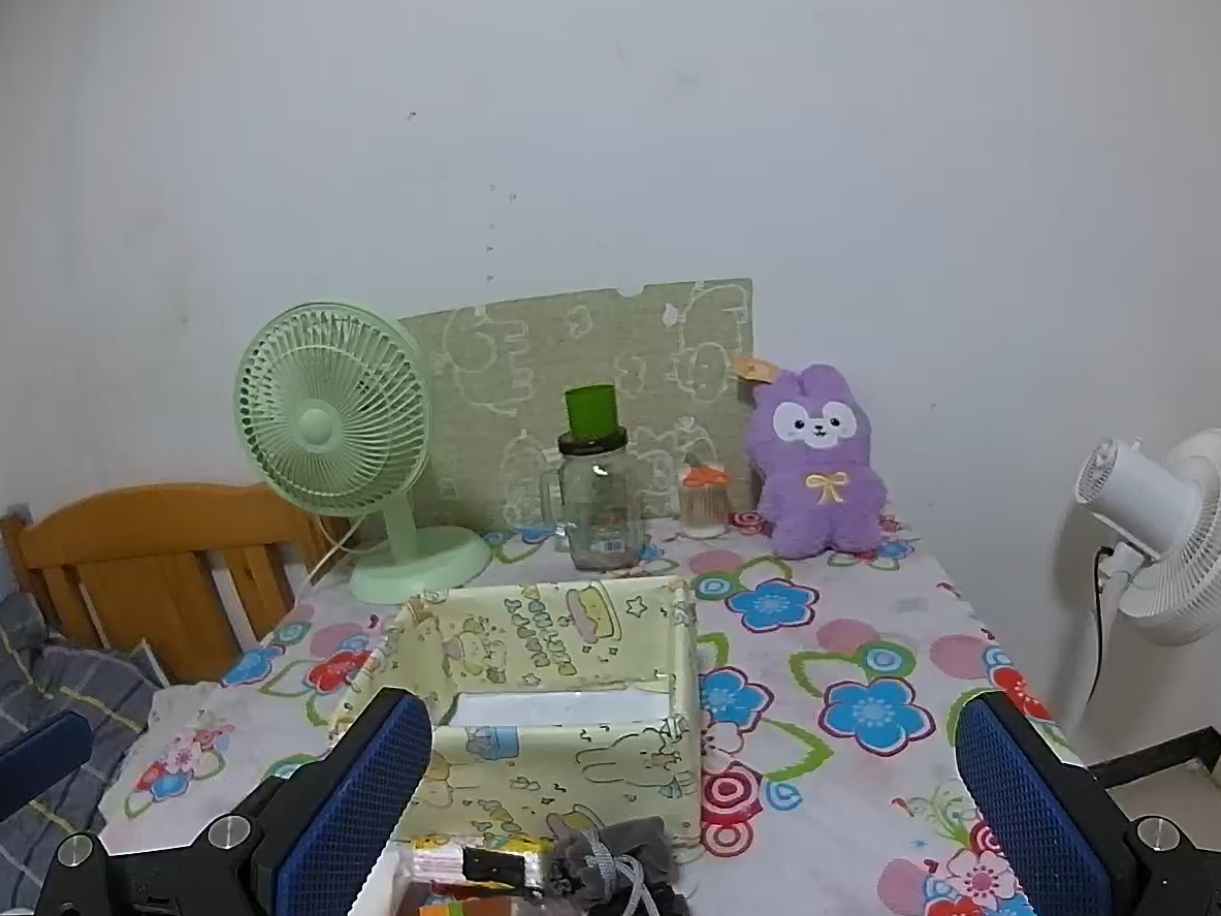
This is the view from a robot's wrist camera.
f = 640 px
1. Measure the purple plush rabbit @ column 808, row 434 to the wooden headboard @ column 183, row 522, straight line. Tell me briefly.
910 mm or so.
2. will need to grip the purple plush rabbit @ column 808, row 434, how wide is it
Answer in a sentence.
I'd put it at 120 mm.
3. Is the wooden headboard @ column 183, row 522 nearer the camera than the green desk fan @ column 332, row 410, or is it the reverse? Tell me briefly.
Closer: the green desk fan
